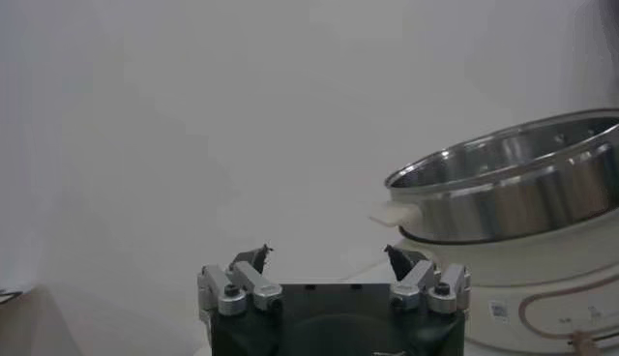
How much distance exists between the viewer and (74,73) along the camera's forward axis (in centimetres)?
56.1

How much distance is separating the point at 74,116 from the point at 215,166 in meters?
0.259

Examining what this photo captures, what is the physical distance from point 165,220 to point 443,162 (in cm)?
51.5

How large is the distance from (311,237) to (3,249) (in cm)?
56.2

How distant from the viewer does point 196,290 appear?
63.1cm

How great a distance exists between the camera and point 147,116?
1.947 ft

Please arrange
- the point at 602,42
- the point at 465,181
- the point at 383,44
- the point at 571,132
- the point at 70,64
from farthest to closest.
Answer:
1. the point at 602,42
2. the point at 383,44
3. the point at 70,64
4. the point at 571,132
5. the point at 465,181

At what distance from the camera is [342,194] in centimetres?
69.7

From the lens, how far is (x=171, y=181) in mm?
611

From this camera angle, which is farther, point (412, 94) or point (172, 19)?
point (412, 94)

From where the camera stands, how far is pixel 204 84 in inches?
24.17

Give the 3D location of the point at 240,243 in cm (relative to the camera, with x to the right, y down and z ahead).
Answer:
(-14.4, 13.1, 65.0)

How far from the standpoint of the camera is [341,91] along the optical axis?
0.689m

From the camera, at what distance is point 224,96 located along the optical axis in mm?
624

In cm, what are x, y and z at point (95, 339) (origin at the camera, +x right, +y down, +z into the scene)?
(-40.9, 30.2, 59.6)

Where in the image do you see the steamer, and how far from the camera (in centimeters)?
(513, 189), 29.4 centimeters

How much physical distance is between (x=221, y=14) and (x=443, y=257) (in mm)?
581

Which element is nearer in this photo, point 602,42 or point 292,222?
point 292,222
